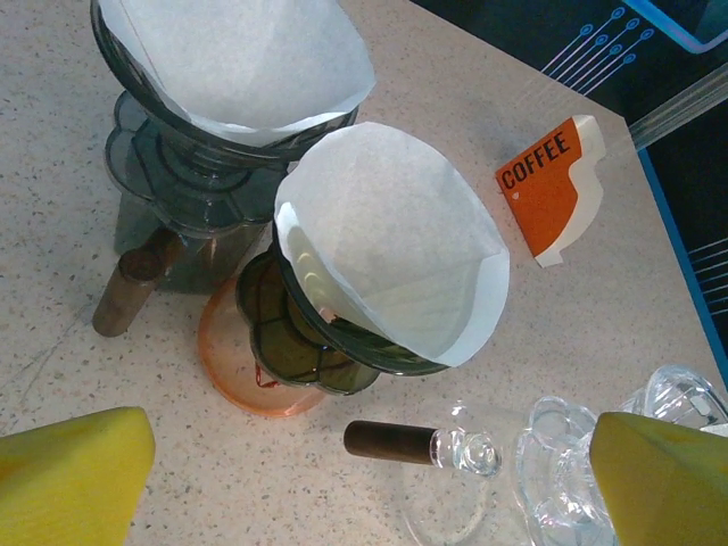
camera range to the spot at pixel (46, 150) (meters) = 0.290
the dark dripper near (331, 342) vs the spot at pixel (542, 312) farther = spot at pixel (542, 312)
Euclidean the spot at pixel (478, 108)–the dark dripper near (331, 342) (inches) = 20.2
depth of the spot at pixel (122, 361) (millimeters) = 266
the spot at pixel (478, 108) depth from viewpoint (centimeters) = 58.1
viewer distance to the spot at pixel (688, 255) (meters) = 0.759
